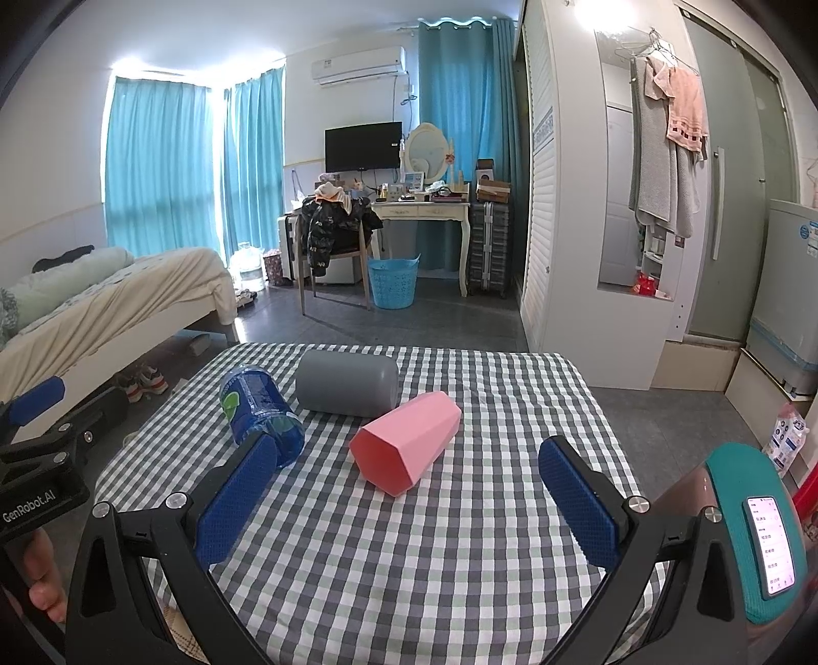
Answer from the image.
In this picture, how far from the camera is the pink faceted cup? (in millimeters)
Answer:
It's about 229 mm away.
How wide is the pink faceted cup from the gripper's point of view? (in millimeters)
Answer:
Around 58 mm, I'd say.
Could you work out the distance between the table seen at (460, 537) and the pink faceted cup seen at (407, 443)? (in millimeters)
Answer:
My estimate is 88 mm.
